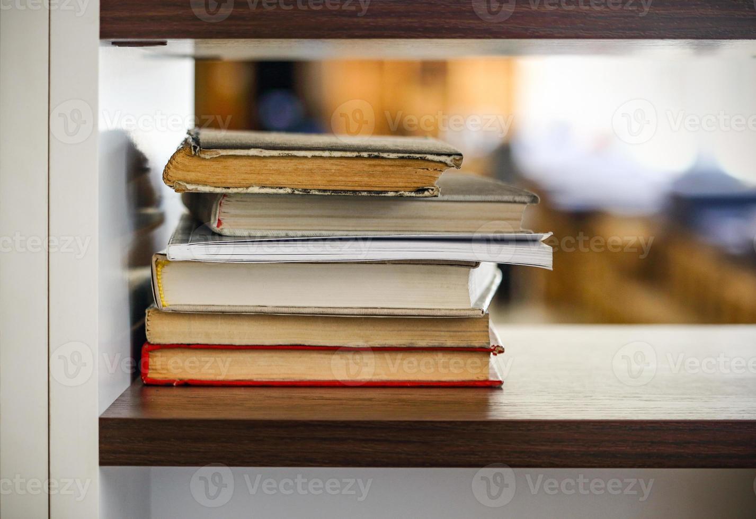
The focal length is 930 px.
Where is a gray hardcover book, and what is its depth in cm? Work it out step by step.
Location: (366, 212)
Opposite edges: (194, 217), (536, 203)
Size in the image = sqrt((536 - 194)**2 + (217 - 203)**2) = 342 px
Actual size ~ 14.7 cm
Distance = focal length * actual size / size in the image = 930 * 14.7 / 342 = 40.0 cm
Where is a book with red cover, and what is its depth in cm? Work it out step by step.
Location: (319, 366)
Opposite edges: (141, 363), (494, 366)
Size in the image = sqrt((494 - 141)**2 + (366 - 363)**2) = 353 px
Actual size ~ 15.3 cm
Distance = focal length * actual size / size in the image = 930 * 15.3 / 353 = 40.3 cm
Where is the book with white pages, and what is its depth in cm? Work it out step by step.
Location: (356, 248)
Opposite edges: (168, 244), (550, 251)
Size in the image = sqrt((550 - 168)**2 + (251 - 244)**2) = 382 px
Actual size ~ 15.7 cm
Distance = focal length * actual size / size in the image = 930 * 15.7 / 382 = 38.2 cm
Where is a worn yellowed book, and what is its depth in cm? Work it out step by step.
Location: (311, 331)
Opposite edges: (148, 329), (490, 338)
Size in the image = sqrt((490 - 148)**2 + (338 - 329)**2) = 342 px
Actual size ~ 14.7 cm
Distance = focal length * actual size / size in the image = 930 * 14.7 / 342 = 40.0 cm
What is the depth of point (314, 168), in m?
0.376
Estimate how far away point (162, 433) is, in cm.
35.8
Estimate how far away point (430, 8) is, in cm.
35.7
